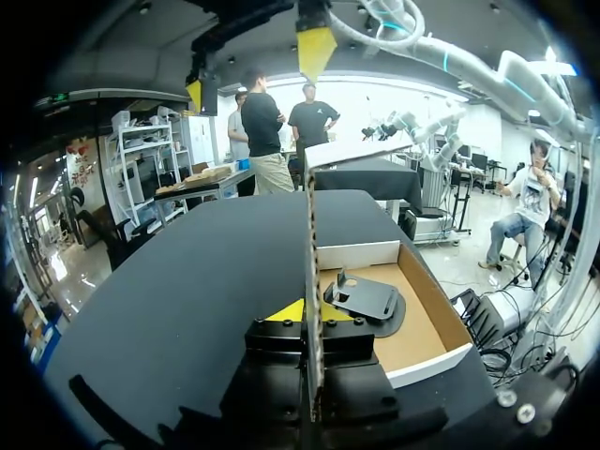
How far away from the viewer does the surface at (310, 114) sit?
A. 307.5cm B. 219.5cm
B
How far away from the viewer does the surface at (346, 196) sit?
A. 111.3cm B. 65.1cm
B
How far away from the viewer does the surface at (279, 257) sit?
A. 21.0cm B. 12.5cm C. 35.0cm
C
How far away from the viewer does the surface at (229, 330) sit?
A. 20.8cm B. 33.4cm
A
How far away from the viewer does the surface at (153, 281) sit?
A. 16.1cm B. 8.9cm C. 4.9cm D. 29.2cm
D
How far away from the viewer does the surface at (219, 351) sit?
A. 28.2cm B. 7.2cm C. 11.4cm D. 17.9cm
D
